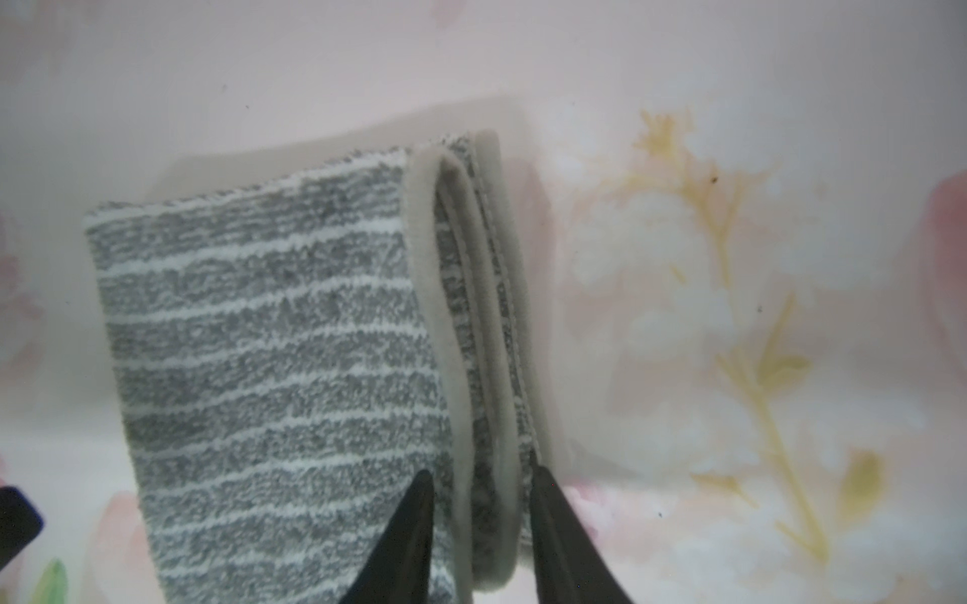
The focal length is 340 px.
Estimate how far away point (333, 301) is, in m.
0.10
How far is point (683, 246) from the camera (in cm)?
10.5
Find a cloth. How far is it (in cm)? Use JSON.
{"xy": [314, 305], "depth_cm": 9.6}
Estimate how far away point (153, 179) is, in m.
0.12
